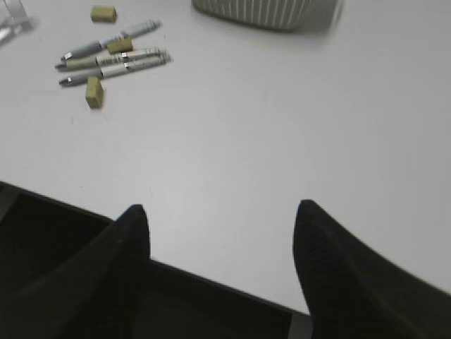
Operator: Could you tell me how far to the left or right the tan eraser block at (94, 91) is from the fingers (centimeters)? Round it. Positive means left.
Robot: 15
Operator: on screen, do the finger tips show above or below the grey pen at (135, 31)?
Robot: below
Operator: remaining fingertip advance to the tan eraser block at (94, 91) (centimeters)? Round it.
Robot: 31
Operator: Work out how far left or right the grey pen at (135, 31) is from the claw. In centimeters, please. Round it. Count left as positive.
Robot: 12
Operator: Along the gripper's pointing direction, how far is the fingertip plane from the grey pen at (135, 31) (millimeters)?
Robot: 421
